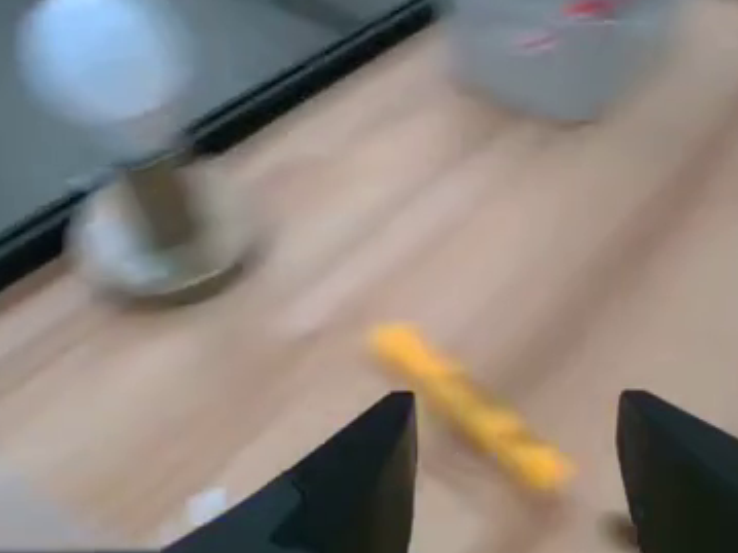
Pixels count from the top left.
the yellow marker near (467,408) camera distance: 30.6 cm
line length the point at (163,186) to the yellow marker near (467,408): 18.9 cm
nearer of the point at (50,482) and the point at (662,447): the point at (662,447)
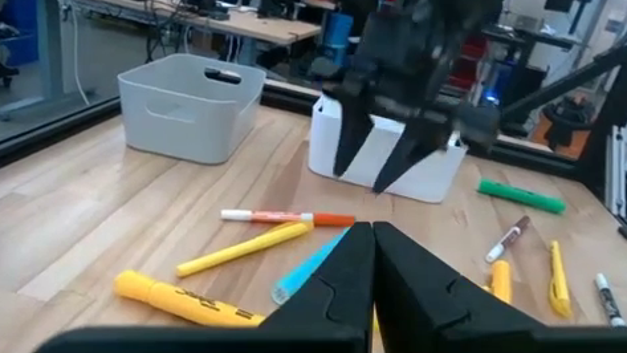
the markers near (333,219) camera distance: 44.2 cm
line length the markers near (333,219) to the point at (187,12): 185.9 cm
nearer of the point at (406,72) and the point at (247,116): the point at (406,72)
